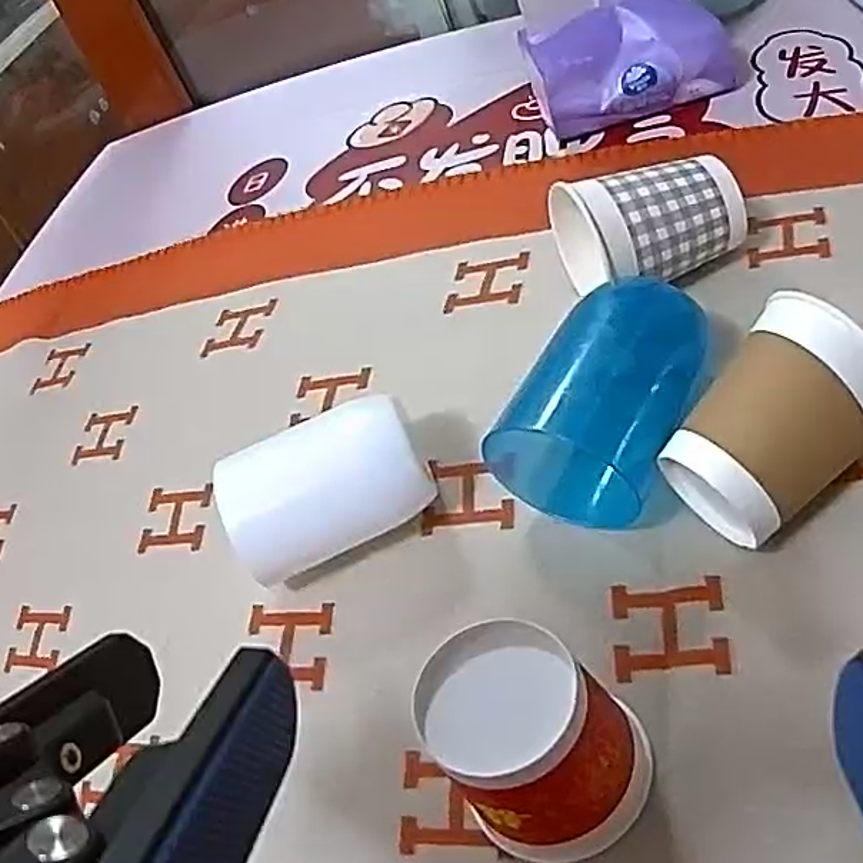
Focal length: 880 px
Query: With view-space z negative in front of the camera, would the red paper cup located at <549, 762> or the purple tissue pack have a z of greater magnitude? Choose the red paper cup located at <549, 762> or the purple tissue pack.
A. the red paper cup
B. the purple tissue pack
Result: B. the purple tissue pack
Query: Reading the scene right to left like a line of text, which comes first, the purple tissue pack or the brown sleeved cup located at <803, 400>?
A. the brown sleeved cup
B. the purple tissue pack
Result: A. the brown sleeved cup
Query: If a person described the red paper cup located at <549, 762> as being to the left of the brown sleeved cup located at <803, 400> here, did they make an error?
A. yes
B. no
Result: B. no
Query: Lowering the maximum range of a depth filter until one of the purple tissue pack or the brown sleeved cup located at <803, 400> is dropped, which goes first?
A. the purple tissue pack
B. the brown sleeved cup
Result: A. the purple tissue pack
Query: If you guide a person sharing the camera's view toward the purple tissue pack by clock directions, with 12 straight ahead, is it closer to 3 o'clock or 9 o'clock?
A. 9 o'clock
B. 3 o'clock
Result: B. 3 o'clock
